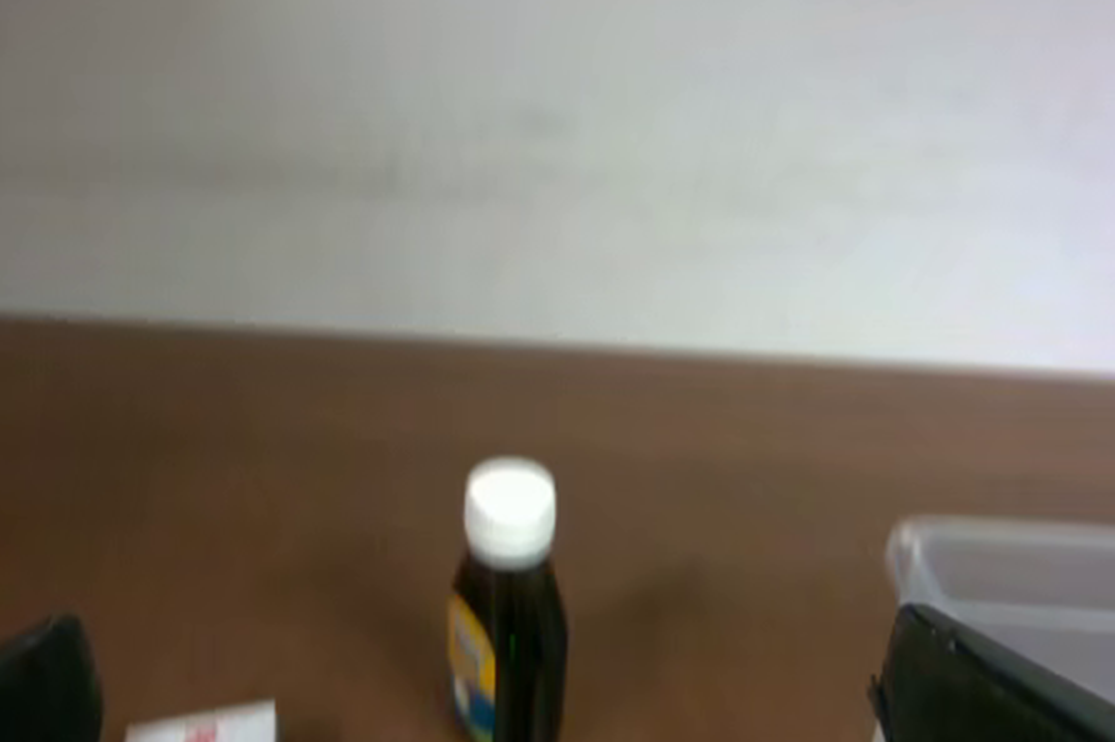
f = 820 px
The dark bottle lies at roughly 27.0 centimetres from the camera.
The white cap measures 2.8 centimetres across.
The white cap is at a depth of 27.1 centimetres.
